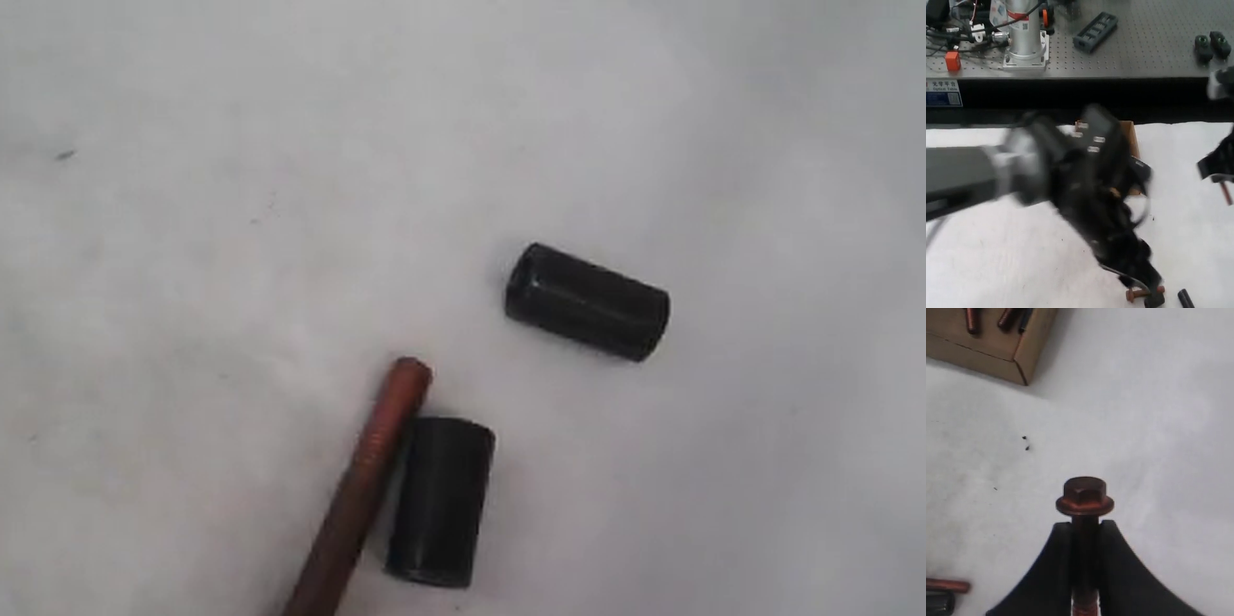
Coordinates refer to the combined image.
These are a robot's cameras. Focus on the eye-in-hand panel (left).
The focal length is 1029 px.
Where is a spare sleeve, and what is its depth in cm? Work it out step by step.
Position in the image: (586, 304)
Edge pixels: (512, 275), (664, 333)
Apparent span = √((664 - 512)² + (333 - 275)²) = 163 px
True span ≈ 3.5 cm
Distance = focal length × true span / apparent span = 1029 × 3.5 / 163 = 22.1 cm
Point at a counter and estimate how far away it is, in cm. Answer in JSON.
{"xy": [22, 314], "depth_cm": 18.3}
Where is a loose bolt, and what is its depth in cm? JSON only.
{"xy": [346, 533], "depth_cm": 19.4}
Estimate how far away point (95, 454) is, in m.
0.184
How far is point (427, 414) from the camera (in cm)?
20.4
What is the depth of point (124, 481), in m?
0.185
